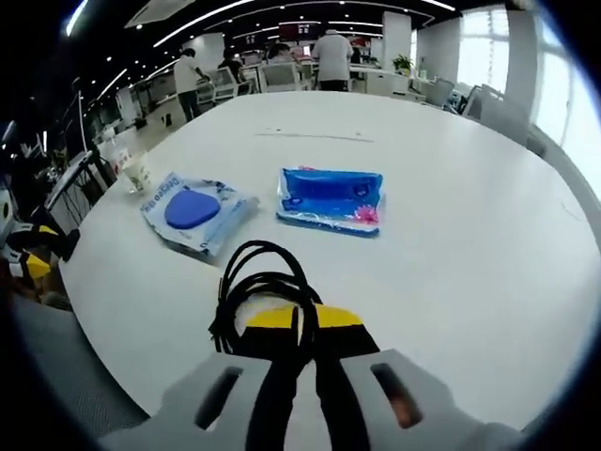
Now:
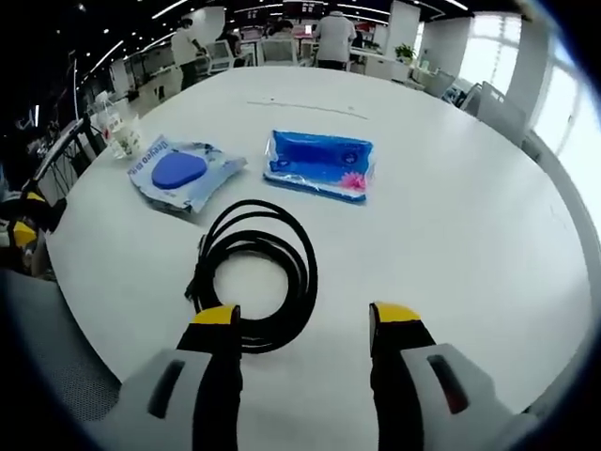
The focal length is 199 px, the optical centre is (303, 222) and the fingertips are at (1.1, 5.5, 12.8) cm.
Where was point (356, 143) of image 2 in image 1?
[366, 176]
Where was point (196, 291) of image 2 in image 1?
[218, 332]
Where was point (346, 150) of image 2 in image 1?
[358, 184]
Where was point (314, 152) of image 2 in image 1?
[325, 188]
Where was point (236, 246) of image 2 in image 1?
[254, 288]
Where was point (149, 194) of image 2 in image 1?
[165, 235]
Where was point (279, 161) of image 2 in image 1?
[291, 198]
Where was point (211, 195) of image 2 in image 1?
[227, 237]
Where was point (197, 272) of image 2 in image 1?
[218, 315]
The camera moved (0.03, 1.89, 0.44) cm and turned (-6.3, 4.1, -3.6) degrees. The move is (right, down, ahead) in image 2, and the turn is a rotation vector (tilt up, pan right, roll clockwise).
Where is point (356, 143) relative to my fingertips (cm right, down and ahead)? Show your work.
Same point in image 1: (366, 176)
Lens distortion: too large to triangulate
Depth by eye ≈ 22.8 cm
Right of the camera ≈ 6.5 cm
Down from the camera ≈ -9.9 cm
Offset = (right, down, depth) − fingertips = (6.5, -9.9, 22.8) − (1.1, 5.5, 12.8) = (5.4, -15.4, 10.0) cm
Between the fingers? no
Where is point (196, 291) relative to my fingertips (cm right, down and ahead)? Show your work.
Same point in image 1: (218, 332)
Lens distortion: too large to triangulate
Depth by eye ≈ 14.9 cm
Right of the camera ≈ -9.4 cm
Down from the camera ≈ 6.1 cm
Offset = (right, down, depth) − fingertips = (-9.4, 6.1, 14.9) − (1.1, 5.5, 12.8) = (-10.5, 0.6, 2.1) cm
Between the fingers? no
